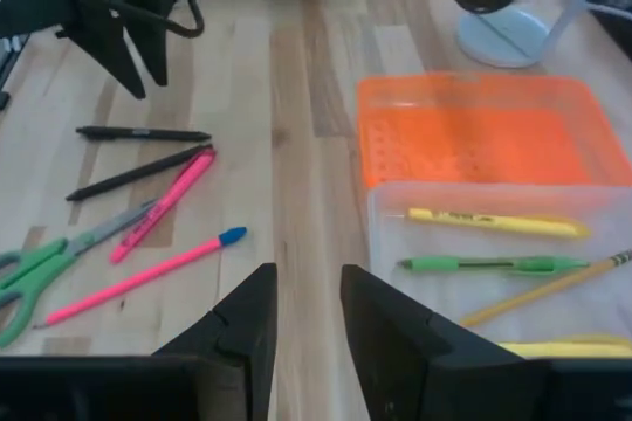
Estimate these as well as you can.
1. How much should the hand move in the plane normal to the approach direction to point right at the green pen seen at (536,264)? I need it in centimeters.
To center the green pen seen at (536,264) on the tool axis, the gripper moves 18.9 centimetres right and 8.2 centimetres down.
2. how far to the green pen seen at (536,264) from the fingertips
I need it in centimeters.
Measured from the fingertips, the green pen seen at (536,264) is 26.1 centimetres away.
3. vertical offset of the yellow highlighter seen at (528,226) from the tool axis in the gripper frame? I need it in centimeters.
In the gripper's own frame, the vertical correction needed to align with the yellow highlighter seen at (528,226) is 6.0 centimetres down.
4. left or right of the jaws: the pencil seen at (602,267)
Horizontally, the pencil seen at (602,267) is offset from the gripper to the right.
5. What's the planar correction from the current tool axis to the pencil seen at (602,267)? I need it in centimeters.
In the end effector's frame, pointing the fingers straight at the pencil seen at (602,267) calls for a shift of 24.0 centimetres right and 8.4 centimetres down.
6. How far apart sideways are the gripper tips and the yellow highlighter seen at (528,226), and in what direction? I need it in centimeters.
Compared with the fingertips, the yellow highlighter seen at (528,226) sits off to the side by 19.2 centimetres right.
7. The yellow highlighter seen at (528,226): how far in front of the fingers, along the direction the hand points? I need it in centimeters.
The yellow highlighter seen at (528,226) lies ahead of the gripper tips, along the gripper axis, by 18.5 centimetres.
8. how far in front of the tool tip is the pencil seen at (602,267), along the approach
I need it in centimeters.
The along-axis distance from the fingertips to the pencil seen at (602,267) works out to 16.1 centimetres.
